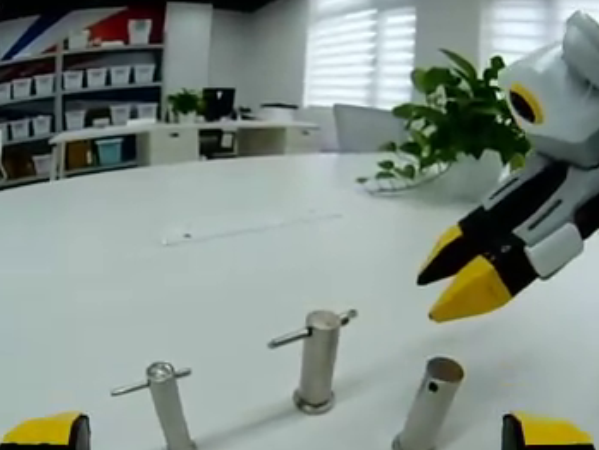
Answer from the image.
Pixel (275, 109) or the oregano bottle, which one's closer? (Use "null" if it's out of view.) null
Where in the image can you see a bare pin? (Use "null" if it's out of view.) (428, 407)
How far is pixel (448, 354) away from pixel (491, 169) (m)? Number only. 0.6
